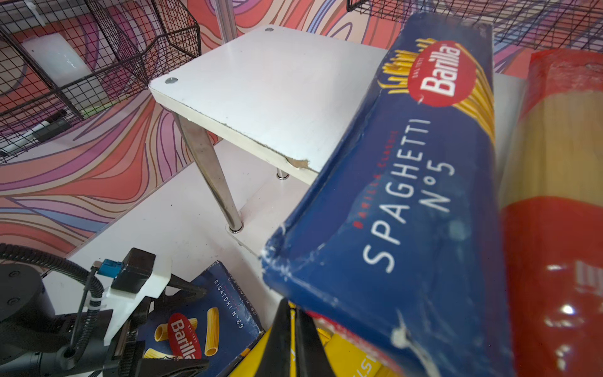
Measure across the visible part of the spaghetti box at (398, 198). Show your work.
Real size ≈ 7.6 cm
Endpoints: (298, 205), (495, 192)
Size in pixels = sqrt((495 - 298)^2 + (205 - 192)^2) = 197 px
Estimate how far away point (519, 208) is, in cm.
9.7
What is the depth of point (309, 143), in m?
0.15
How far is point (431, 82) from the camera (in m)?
0.12
